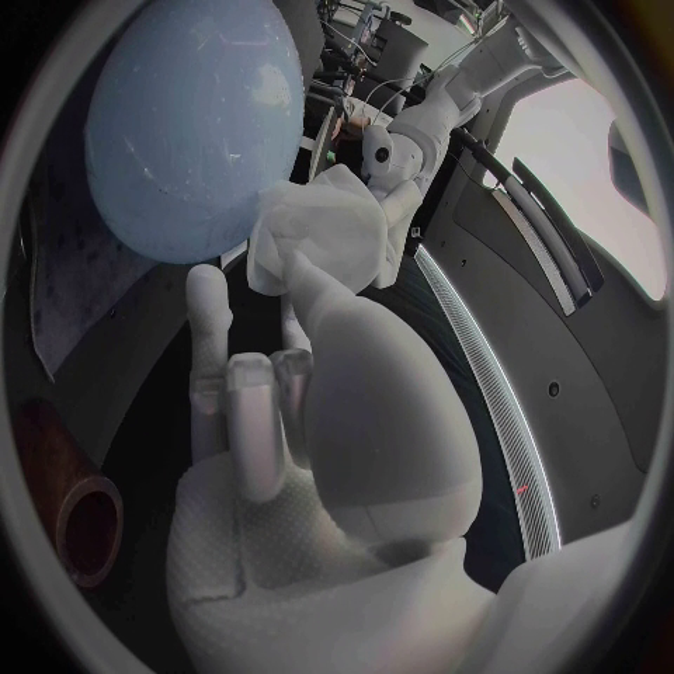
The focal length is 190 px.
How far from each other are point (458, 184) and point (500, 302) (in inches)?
63.92

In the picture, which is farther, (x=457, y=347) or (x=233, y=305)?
(x=457, y=347)

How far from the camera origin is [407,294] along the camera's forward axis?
1.584m

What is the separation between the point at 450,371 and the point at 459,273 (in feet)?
3.746

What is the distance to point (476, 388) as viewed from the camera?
1086 millimetres

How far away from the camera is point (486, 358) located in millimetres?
1139

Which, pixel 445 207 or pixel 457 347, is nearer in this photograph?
pixel 457 347

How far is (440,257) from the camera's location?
2.120m

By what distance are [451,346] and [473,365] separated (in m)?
0.221

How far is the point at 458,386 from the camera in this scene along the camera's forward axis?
1014 millimetres

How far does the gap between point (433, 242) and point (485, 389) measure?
6.250ft

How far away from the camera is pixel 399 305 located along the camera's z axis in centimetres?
136.3

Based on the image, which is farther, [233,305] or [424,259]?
[424,259]

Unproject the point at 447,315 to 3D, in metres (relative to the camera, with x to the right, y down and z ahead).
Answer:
(1.157, -0.171, 1.691)

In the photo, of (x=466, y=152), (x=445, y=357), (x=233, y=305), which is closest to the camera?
(x=233, y=305)

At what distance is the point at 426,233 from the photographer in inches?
100.45

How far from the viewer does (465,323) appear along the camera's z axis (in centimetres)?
145.5

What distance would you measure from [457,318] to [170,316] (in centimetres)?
196.8

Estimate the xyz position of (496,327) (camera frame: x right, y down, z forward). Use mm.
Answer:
(1304, -55, 1168)

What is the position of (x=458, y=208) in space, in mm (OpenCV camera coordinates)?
(1591, -1289, 1863)

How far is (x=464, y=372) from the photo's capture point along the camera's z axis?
1146mm

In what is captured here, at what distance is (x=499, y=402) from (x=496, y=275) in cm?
89.6

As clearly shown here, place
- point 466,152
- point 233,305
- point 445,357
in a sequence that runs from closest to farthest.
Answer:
point 233,305, point 445,357, point 466,152
